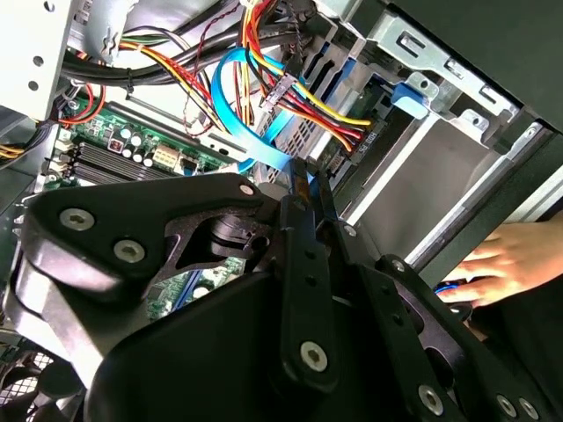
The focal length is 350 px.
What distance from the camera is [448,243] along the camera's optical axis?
0.631 ft

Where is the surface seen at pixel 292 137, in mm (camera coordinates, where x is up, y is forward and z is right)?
(46, 223, 8)

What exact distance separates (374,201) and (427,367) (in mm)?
227

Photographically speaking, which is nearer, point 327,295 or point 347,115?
point 327,295

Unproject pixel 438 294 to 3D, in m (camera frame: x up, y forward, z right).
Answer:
(-0.107, 0.436, 0.199)

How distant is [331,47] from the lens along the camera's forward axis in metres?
0.226

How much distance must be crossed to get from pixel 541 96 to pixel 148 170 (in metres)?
0.280

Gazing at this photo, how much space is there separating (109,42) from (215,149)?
12.4 cm

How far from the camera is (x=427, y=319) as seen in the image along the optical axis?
0.344 ft

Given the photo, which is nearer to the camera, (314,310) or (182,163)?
(314,310)

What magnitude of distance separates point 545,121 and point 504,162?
2.4cm

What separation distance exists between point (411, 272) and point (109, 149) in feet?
0.875

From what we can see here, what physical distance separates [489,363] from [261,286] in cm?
6.4

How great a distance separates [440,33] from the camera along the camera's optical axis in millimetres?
131

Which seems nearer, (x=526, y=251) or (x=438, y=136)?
(x=438, y=136)

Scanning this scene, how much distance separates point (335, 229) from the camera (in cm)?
12.7

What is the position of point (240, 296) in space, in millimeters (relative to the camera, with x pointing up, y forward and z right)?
(-20, 80, -9)

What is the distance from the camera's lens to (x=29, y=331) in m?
0.079

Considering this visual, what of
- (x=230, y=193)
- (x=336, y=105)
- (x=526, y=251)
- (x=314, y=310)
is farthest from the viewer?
(x=526, y=251)

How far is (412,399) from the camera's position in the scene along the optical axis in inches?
2.54

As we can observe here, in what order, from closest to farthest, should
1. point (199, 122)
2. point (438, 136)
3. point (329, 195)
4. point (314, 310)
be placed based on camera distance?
point (314, 310) < point (329, 195) < point (438, 136) < point (199, 122)

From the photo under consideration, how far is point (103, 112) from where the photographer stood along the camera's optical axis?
283 mm

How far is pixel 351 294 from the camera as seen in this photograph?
0.324 ft
